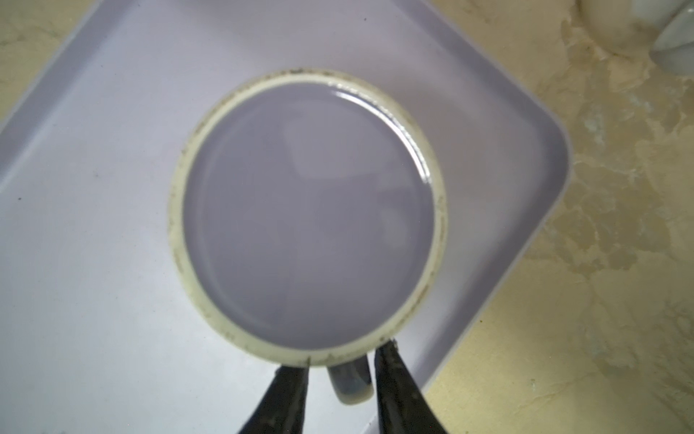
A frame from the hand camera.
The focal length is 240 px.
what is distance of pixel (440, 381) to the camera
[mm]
157mm
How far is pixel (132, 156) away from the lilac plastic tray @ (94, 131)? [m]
0.025m
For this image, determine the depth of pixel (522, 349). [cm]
15.9cm
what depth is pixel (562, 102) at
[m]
0.159m
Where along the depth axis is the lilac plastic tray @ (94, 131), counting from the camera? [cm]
14.3cm
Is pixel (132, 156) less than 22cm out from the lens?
yes
